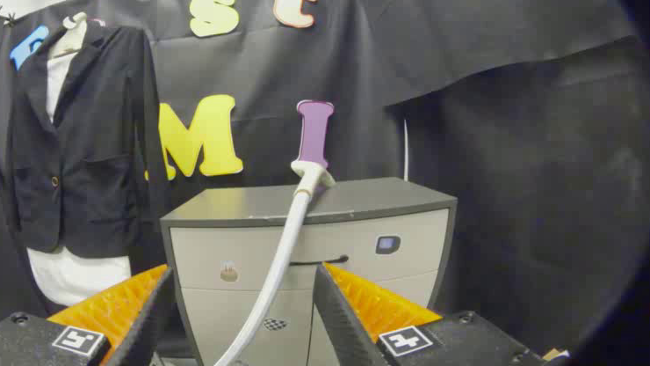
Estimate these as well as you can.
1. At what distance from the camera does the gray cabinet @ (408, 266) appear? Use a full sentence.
From the look of it, the gray cabinet @ (408, 266) is 0.519 m from the camera.
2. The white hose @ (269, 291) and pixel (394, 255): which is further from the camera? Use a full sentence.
Seen from the camera, of the white hose @ (269, 291) and pixel (394, 255) the further one is pixel (394, 255).
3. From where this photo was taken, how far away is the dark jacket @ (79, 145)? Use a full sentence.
From the viewpoint of this photo, the dark jacket @ (79, 145) is 0.421 m away.
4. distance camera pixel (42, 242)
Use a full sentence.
In this image, the depth of pixel (42, 242) is roughly 0.404 m.
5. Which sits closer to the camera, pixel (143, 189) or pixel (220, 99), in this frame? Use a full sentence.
Between pixel (143, 189) and pixel (220, 99), the one closer to the camera is pixel (143, 189).
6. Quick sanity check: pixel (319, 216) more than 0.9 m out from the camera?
no
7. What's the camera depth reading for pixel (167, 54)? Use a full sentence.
The distance from the camera to pixel (167, 54) is 0.841 m.
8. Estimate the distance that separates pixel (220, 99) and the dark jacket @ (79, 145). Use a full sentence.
Between pixel (220, 99) and the dark jacket @ (79, 145), the distance is 0.579 m.
